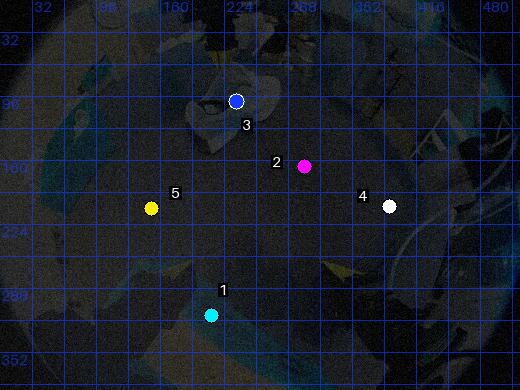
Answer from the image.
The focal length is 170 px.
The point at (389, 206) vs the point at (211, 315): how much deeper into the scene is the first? 16.0 centimeters
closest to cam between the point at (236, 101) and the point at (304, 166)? The point at (236, 101)
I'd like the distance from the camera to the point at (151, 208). 32.1 centimeters
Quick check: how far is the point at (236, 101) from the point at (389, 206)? 43.1 centimeters
